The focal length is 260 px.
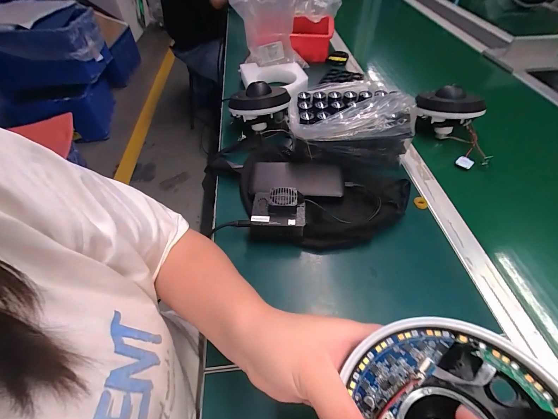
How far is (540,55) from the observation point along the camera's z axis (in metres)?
0.770

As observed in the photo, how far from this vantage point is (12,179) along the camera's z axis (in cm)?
17.2

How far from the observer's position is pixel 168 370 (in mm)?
226

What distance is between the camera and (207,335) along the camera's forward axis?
0.837 feet

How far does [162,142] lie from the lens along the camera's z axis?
177.9 cm

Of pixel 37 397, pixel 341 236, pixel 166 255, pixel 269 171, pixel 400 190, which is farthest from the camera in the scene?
pixel 269 171

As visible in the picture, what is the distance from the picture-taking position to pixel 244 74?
28.37 inches

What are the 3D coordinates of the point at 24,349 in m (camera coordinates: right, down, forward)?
(-0.141, 0.078, 0.146)

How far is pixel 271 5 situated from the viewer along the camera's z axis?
610 mm

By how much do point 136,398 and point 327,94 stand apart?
0.473 meters

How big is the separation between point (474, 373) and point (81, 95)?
74.23 inches

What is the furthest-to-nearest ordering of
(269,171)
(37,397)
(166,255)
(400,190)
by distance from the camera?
(269,171) → (400,190) → (166,255) → (37,397)

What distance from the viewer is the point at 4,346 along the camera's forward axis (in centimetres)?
14.1

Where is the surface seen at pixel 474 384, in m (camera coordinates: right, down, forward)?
(0.122, 0.109, 0.165)

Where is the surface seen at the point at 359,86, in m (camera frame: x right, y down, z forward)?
(0.145, -0.222, 0.479)

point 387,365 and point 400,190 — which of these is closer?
point 387,365

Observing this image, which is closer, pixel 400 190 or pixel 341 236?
pixel 341 236

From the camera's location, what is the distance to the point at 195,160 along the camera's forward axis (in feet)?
5.261

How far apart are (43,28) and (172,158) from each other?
2.898 ft

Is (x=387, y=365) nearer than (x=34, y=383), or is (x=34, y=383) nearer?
(x=34, y=383)

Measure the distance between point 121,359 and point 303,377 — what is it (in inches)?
5.16

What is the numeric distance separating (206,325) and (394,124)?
39.4 cm

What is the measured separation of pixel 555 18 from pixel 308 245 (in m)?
1.570
